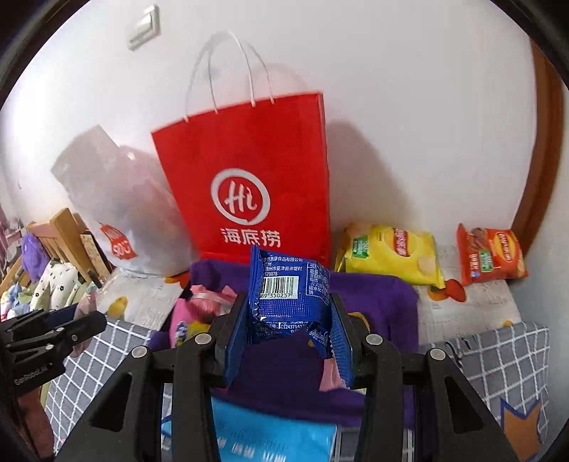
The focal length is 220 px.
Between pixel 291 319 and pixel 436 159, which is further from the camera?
pixel 436 159

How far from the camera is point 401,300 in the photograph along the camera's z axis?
268mm

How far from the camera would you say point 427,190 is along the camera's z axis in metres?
0.33

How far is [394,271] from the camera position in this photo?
30.8 centimetres

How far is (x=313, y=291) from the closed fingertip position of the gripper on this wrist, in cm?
2.9

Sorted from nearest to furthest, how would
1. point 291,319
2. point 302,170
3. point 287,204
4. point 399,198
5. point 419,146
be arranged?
point 291,319 < point 302,170 < point 287,204 < point 419,146 < point 399,198

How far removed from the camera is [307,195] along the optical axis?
253 mm

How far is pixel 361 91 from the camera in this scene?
26.2 cm

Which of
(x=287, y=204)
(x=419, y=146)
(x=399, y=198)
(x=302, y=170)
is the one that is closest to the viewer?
(x=302, y=170)

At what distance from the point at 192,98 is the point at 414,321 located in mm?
493

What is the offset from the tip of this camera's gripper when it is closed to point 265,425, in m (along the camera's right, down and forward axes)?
(-0.022, 0.131, 0.017)

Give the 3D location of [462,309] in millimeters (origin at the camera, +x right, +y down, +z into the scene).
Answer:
(283, 109, 263)

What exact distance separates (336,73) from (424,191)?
0.25m

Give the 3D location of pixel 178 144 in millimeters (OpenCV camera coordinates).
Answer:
(-143, -126, 238)

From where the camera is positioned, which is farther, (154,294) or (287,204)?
(154,294)

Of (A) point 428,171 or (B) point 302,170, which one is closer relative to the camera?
(B) point 302,170

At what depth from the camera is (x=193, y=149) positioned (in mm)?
241

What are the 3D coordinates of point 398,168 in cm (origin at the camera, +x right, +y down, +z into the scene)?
(18.7, -12.5, 32.6)

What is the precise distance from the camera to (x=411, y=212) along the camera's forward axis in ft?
1.20

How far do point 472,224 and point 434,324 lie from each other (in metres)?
0.25

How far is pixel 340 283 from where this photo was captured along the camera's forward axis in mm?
316

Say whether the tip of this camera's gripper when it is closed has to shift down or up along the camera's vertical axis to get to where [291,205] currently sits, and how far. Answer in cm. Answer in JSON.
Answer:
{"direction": "up", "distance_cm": 8.2}

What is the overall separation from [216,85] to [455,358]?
55.0 cm

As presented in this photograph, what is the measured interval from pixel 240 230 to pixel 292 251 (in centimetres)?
8.2

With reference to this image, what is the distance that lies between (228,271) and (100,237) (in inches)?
12.23

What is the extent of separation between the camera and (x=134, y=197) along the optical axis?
0.29 metres

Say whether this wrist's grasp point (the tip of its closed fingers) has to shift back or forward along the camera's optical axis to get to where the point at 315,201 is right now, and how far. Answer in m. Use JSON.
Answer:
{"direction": "forward", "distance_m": 0.126}
